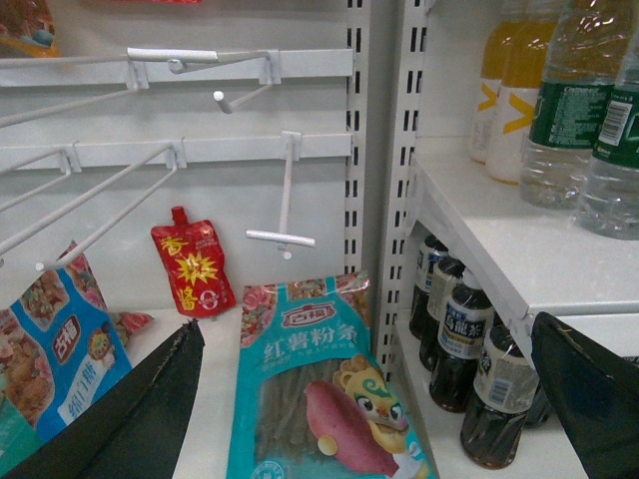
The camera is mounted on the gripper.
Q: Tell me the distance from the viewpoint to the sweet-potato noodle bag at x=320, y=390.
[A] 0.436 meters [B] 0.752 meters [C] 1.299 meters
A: A
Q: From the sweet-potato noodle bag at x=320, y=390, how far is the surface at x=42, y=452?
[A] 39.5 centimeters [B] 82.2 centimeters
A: A
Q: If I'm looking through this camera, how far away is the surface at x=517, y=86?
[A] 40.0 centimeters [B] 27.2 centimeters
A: A
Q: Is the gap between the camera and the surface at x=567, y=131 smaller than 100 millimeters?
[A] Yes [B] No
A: B
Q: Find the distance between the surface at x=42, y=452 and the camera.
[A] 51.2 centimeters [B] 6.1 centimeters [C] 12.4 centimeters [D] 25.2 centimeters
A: B
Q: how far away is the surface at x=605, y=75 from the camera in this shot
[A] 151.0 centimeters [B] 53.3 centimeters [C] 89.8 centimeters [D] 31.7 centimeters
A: D
